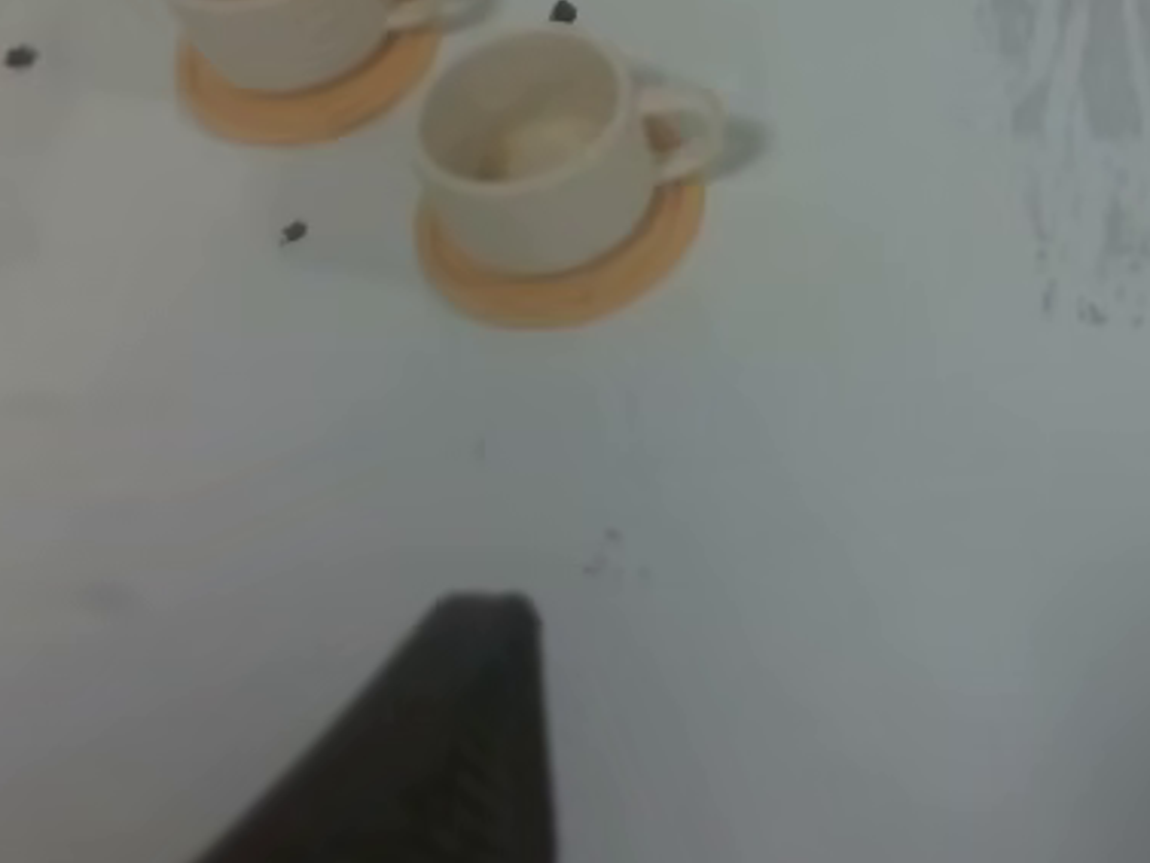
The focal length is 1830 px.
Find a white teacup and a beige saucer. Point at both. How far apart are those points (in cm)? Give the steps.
White teacup: pixel (529, 178), depth ≈ 42.0 cm
Beige saucer: pixel (306, 117), depth ≈ 49.7 cm
Difference across the image ≈ 7.2 cm
Depth difference = 49.7 - 42.0 = 7.7 cm
Total distance = √(difference across the image² + depth difference²) = √(7.2² + 7.7²) = 10.5 cm
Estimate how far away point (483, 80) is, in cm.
46.0
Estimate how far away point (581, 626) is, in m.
0.392
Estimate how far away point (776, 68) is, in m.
0.494
